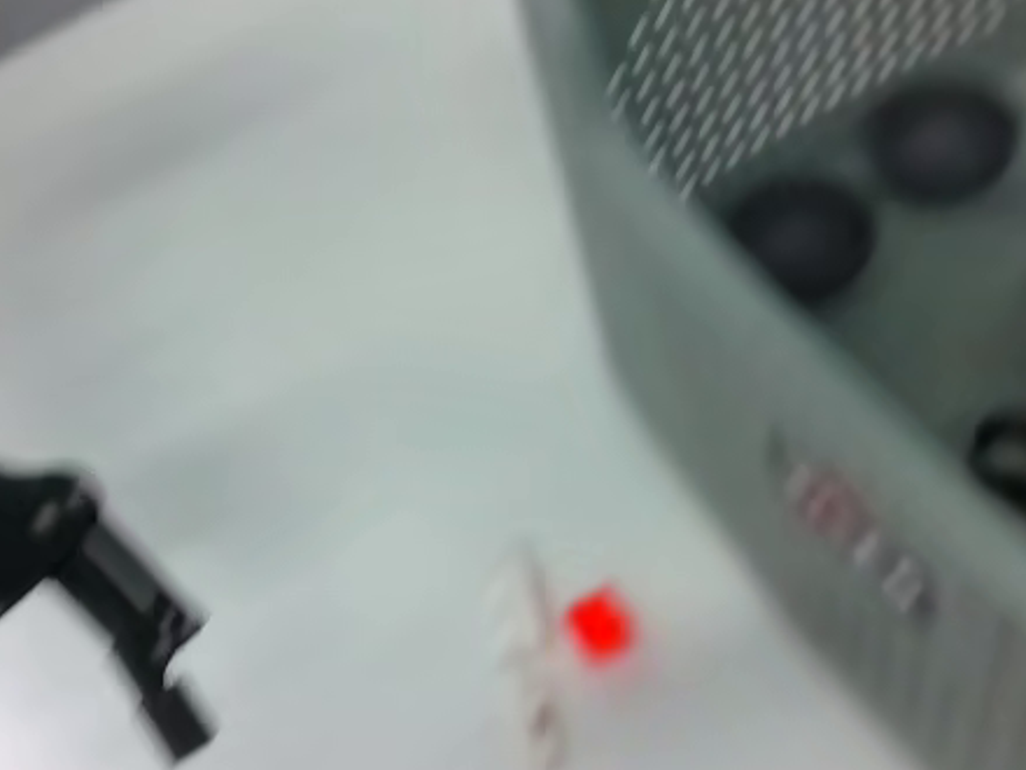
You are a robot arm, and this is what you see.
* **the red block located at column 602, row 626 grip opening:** 0.8 inches
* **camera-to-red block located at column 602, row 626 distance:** 16.7 inches
